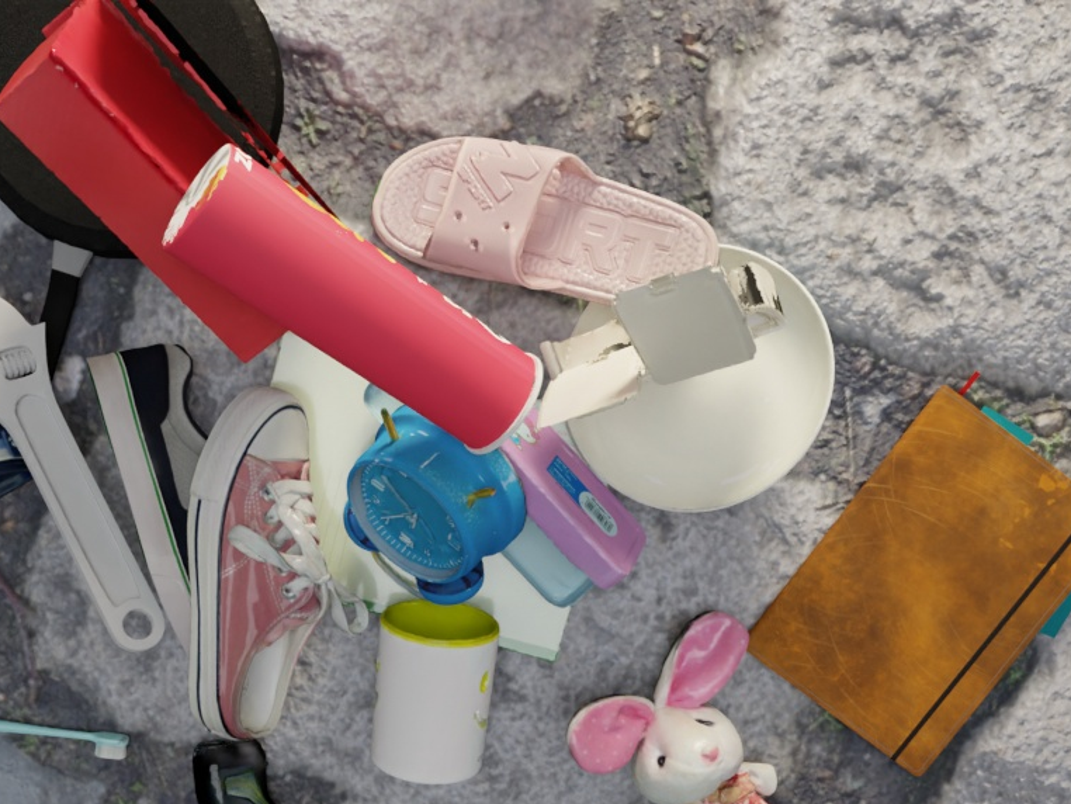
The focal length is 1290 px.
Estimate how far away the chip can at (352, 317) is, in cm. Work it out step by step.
Opposite edges: (187, 188), (525, 418)
True span parallel to the image plane ≈ 23.2 cm
Span in pixels = √((525 - 187)² + (418 - 188)²) = 409 px
Distance = focal length × true span / span in pixels = 1290 × 23.2 / 409 = 73.2 cm
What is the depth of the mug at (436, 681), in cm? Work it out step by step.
Opposite edges: (441, 605), (425, 785)
True span parallel to the image plane ≈ 12.5 cm
Span in pixels = √((441 - 425)² + (785 - 605)²) = 181 px
Distance = focal length × true span / span in pixels = 1290 × 12.5 / 181 = 89.1 cm
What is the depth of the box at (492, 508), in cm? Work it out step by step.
Opposite edges: (348, 483), (644, 539)
True span parallel to the image plane ≈ 20.6 cm
Span in pixels = √((644 - 348)² + (539 - 483)²) = 301 px
Distance = focal length × true span / span in pixels = 1290 × 20.6 / 301 = 88.3 cm
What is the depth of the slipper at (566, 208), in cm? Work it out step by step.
Opposite edges: (377, 184), (719, 252)
True span parallel to the image plane ≈ 23.2 cm
Span in pixels = √((719 - 377)² + (252 - 184)²) = 349 px
Distance = focal length × true span / span in pixels = 1290 × 23.2 / 349 = 85.8 cm
